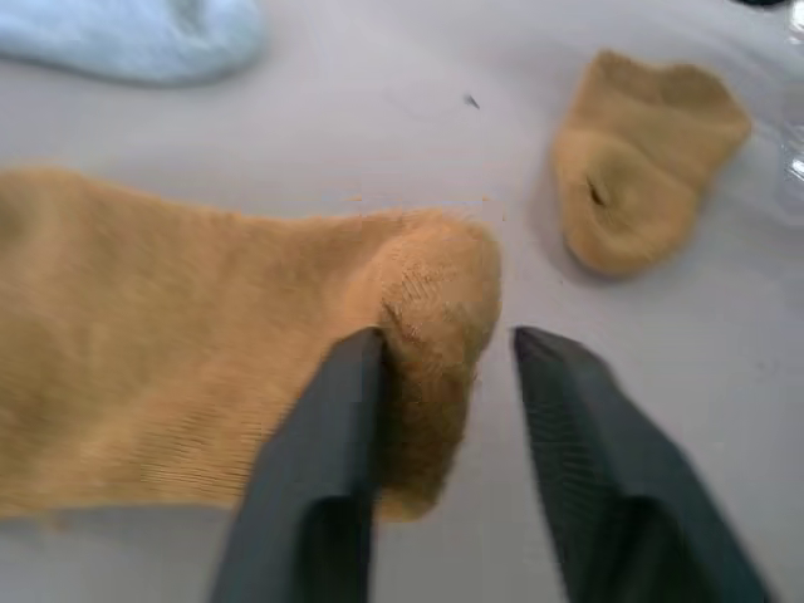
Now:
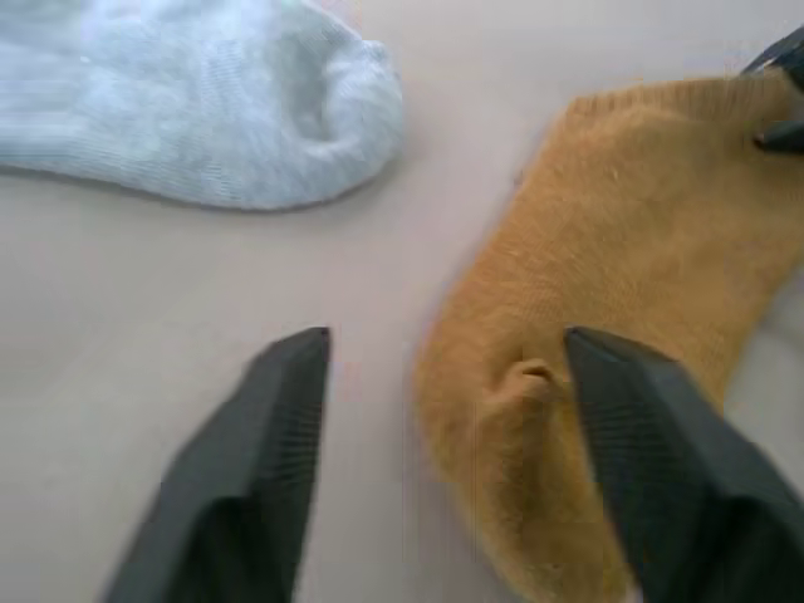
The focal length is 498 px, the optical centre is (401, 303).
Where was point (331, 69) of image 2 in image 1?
out of view
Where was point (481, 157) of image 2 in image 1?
[321, 58]
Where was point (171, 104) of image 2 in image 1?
[85, 7]
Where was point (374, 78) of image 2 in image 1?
[240, 1]
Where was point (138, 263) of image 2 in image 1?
[70, 111]
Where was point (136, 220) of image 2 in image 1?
[65, 86]
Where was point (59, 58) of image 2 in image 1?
out of view
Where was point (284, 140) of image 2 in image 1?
[172, 33]
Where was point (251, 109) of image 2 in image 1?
[146, 12]
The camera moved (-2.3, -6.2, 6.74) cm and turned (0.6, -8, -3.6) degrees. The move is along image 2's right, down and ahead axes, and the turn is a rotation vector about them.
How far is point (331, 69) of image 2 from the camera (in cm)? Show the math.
Same point in image 1: out of view, so can't triangulate
Estimated depth ≈ 15.1 cm
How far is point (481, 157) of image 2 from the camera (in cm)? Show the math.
Same point in image 1: (321, 58)
Lens distortion: small
With the camera's turn undone = (321, 58) rotated by (-0.6, 8, 3.6) degrees = (406, 65)
Disparity in y = 65 - 157 = -92 px
Pixels from centre = 65 - 303 = -238 px
Depth = (focal length * move down - pixels from centre * move ahead) / disparity = (498 * (-6.2) - (-238) * 6.74) / (-92) = (-3087.6 - (-1604.12)) / (-92) = -1483.48 / (-92) = 16.1 cm
